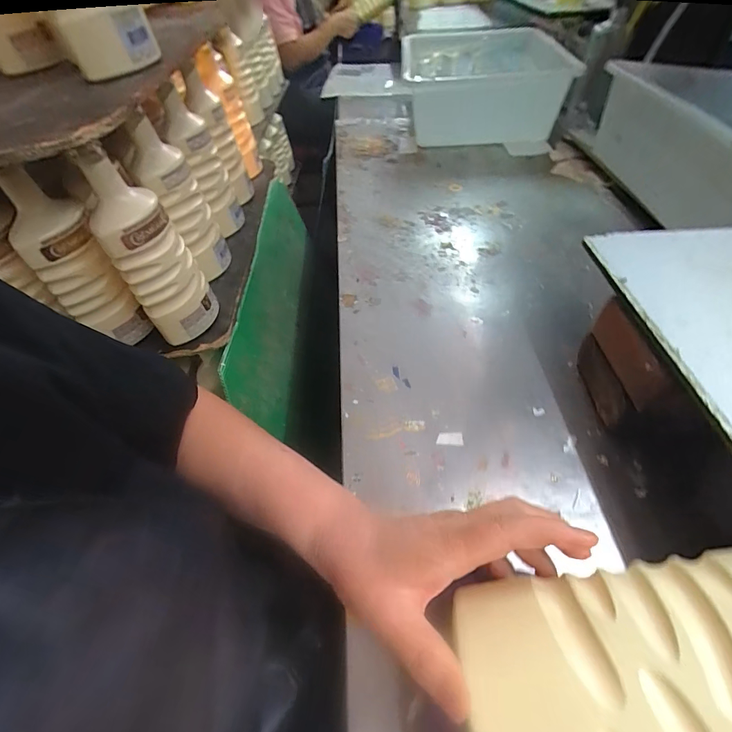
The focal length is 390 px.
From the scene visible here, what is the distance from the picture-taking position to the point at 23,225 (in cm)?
39.6

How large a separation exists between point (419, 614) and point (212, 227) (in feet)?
1.764

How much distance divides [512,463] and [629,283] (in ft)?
0.708

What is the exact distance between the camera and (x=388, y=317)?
55.6 centimetres

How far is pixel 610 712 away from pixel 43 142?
0.505 metres

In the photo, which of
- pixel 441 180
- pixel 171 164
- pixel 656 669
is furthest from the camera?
pixel 441 180

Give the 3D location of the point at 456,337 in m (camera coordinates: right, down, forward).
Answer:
(0.122, -0.038, 0.523)

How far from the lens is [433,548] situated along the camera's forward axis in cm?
22.6

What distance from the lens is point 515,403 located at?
0.448 meters

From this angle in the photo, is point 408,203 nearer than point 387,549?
No

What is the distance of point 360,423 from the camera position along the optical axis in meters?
0.446

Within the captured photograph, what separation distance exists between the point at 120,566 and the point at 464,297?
1.654 feet

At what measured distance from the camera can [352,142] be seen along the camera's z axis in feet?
2.679

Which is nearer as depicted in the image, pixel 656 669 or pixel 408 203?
pixel 656 669

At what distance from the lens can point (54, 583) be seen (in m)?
0.170

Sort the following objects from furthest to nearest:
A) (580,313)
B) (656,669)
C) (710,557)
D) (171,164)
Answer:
1. (580,313)
2. (171,164)
3. (710,557)
4. (656,669)

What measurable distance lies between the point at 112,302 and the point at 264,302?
23.0cm

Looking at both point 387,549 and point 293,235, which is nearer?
point 387,549

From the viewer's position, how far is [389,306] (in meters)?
0.568

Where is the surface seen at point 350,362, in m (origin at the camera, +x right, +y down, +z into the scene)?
(-0.020, -0.004, 0.502)

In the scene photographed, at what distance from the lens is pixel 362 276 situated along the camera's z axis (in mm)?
607

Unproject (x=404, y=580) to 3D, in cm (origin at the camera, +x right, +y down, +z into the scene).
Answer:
(2.2, 12.3, 22.3)

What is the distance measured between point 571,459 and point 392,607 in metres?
0.275
